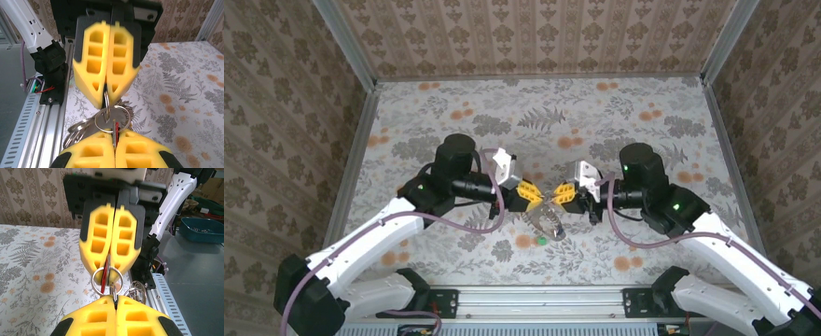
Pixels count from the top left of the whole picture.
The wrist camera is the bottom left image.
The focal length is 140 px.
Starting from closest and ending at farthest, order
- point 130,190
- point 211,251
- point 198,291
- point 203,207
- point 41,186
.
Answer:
point 130,190
point 198,291
point 41,186
point 211,251
point 203,207

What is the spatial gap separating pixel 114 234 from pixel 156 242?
0.314 metres

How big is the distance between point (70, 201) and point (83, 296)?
313 millimetres

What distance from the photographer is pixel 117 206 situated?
11.9 cm

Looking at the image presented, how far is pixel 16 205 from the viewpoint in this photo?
2.067 feet

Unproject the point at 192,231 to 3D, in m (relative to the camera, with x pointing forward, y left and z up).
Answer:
(0.655, -0.387, 0.100)

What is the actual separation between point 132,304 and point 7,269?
498 millimetres

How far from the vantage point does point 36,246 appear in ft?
1.748

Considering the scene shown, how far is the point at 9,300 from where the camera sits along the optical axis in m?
0.356

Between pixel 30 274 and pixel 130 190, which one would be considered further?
pixel 30 274

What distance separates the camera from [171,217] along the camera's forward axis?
404mm

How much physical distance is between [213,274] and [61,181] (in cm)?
73.1

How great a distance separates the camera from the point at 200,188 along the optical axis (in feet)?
4.163

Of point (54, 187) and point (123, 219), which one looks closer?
point (123, 219)

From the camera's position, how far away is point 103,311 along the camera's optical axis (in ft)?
0.232

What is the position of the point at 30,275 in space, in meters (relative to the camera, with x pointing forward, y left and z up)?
(0.425, 0.261, -0.073)

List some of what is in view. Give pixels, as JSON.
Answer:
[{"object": "larger silver ring", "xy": [106, 280]}, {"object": "teal bin", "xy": [203, 230]}]

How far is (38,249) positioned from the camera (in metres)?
0.523
